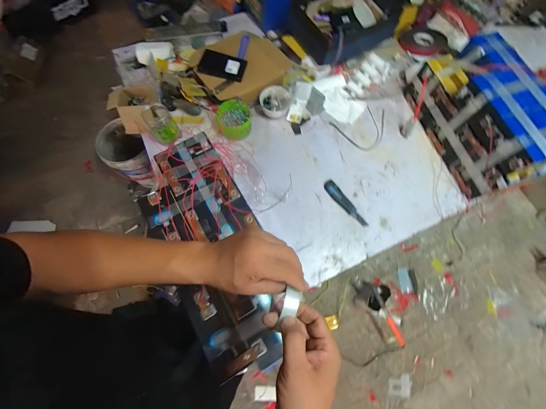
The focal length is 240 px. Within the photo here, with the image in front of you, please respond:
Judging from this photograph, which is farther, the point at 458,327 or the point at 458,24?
the point at 458,327

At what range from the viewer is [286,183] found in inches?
32.34

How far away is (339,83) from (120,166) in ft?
3.90

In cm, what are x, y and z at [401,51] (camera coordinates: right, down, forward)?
(53.4, -63.7, 98.5)

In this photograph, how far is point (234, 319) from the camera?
0.50 metres

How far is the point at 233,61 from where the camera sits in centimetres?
87.2

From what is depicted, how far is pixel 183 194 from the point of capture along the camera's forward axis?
1.926ft

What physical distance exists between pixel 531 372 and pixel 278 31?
2.12m

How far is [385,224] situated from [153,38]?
1.21m

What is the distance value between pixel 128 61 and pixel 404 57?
3.822 ft

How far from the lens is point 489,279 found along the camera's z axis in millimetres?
1433

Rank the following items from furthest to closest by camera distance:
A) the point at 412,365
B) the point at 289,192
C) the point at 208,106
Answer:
the point at 412,365 > the point at 208,106 > the point at 289,192

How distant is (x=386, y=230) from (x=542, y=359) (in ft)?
4.51

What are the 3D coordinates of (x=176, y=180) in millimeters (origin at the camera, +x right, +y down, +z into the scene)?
(-244, -60, 596)

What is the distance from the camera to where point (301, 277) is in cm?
32.0

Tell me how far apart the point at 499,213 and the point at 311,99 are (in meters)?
1.52

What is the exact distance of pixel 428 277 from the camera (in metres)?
1.43

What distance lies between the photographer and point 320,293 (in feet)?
4.55

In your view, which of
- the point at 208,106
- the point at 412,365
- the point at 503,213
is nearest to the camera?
the point at 208,106

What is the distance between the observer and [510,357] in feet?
4.23

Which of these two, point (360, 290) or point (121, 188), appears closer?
point (360, 290)

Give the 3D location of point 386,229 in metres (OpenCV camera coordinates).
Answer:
(0.369, 0.080, 0.770)

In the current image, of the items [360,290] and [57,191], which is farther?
[57,191]
